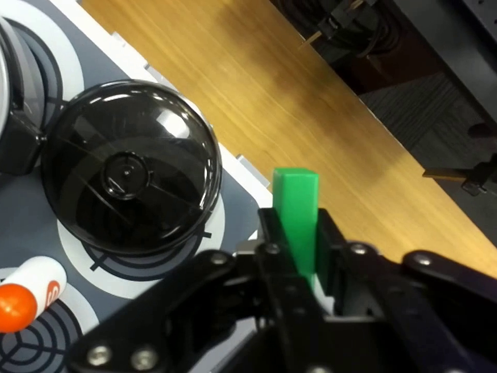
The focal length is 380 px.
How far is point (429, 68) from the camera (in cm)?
53.5
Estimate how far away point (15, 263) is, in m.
0.271
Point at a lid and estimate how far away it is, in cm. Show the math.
Pixel: (131, 169)
Opposite edges: (43, 177), (219, 158)
Size in the image = sqrt((219 - 43)^2 + (177 - 158)^2) = 177 px
Real size ≈ 11.8 cm
Depth = focal length * real size / size in the image = 380 * 11.8 / 177 = 25.3 cm
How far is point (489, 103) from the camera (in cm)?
39.7
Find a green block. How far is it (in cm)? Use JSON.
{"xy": [295, 180], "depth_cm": 16.8}
